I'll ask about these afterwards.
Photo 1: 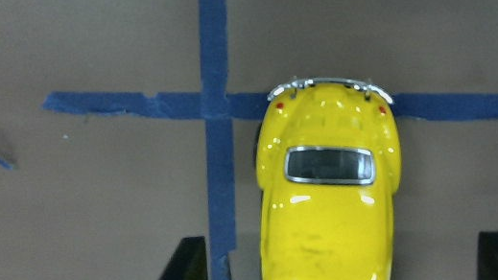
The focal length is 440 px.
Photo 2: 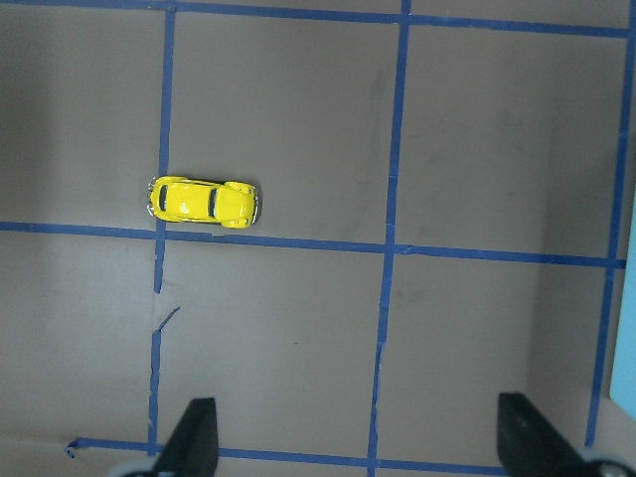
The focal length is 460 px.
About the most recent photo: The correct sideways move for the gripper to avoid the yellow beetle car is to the right.
